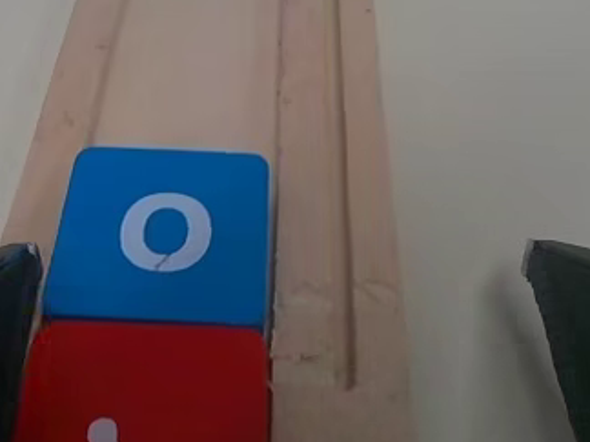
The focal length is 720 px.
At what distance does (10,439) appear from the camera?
0.272ft

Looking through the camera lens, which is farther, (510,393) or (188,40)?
(188,40)

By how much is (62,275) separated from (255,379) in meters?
0.031

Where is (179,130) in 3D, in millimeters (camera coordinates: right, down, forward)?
(-22, -18, 138)

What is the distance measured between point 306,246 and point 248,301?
0.064 ft

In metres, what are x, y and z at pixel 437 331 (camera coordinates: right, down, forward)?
(0.023, 0.018, 0.121)

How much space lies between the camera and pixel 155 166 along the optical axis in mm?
111

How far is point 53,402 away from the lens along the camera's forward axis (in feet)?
0.291

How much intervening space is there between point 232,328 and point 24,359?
1.09 inches

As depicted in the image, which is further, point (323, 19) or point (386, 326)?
point (323, 19)

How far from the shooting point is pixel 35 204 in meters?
0.117

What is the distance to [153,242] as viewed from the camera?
0.103 meters

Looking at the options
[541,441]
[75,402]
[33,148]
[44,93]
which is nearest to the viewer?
[75,402]

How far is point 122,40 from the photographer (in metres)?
0.154

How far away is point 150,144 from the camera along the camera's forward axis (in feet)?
0.441

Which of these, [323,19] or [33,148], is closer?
[33,148]

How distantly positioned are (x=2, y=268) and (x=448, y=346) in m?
0.071

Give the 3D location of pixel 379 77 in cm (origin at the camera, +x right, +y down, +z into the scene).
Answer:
(1.7, -2.9, 14.9)

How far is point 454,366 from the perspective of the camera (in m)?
0.117

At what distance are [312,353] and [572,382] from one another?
0.034 metres

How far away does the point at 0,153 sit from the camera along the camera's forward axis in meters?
0.141

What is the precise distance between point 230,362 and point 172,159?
0.035 metres

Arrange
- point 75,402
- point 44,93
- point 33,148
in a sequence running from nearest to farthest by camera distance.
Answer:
1. point 75,402
2. point 33,148
3. point 44,93
